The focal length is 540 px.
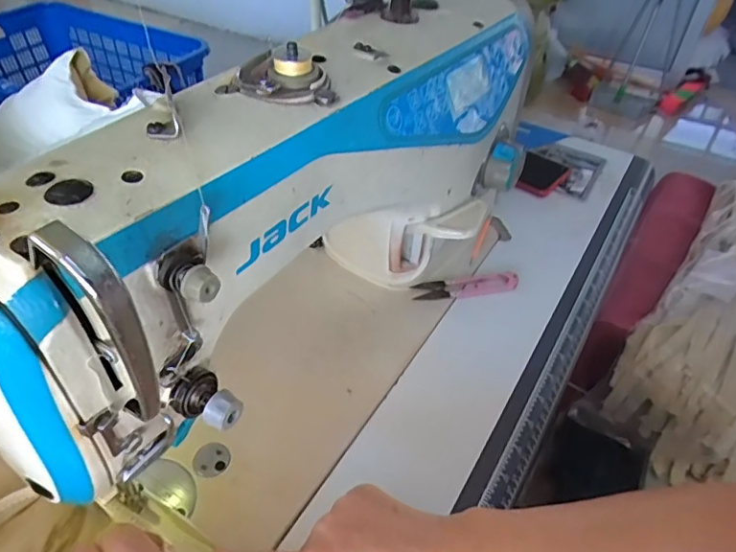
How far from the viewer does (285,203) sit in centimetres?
27.9

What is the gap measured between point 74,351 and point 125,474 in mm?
100

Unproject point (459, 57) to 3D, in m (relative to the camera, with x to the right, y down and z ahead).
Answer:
(0.064, -0.154, 0.375)

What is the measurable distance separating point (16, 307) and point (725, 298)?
807 millimetres

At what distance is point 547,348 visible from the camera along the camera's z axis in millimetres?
458

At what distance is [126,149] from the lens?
0.245 metres

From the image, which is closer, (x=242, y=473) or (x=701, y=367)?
(x=242, y=473)

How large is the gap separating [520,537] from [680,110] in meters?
2.588

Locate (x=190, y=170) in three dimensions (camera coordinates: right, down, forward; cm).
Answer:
(-7.8, -4.7, 23.9)

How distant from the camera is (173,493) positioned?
1.167 ft

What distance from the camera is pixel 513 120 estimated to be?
0.715 metres

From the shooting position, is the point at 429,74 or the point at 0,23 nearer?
the point at 429,74

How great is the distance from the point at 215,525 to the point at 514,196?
0.439 meters

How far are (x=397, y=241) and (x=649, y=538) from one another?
26.7cm

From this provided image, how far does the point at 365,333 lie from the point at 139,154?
266mm

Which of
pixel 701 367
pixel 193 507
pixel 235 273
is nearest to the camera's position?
pixel 235 273

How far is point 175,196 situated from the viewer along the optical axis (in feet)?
0.744

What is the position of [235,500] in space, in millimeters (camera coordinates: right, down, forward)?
(-87, 147, 352)

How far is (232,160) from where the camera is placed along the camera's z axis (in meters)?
0.247

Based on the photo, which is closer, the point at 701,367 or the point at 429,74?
the point at 429,74

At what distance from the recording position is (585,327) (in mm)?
491

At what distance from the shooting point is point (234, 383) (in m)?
0.439

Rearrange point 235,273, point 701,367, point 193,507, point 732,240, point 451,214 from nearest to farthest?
point 235,273
point 193,507
point 451,214
point 701,367
point 732,240
